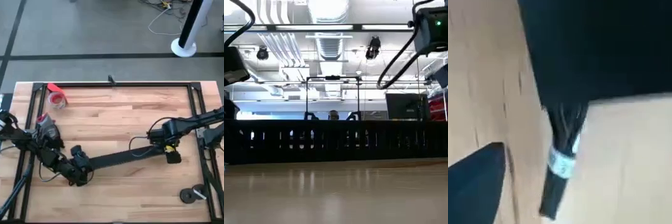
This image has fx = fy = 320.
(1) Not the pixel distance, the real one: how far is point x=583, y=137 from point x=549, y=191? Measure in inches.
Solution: ~1.3 inches
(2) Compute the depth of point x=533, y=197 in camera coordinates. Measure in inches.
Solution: ~6.6 inches
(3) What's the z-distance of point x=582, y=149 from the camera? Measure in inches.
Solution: ~5.8 inches
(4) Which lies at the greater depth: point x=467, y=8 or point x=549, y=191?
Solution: point x=549, y=191
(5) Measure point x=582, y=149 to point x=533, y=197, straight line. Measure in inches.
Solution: ~1.6 inches
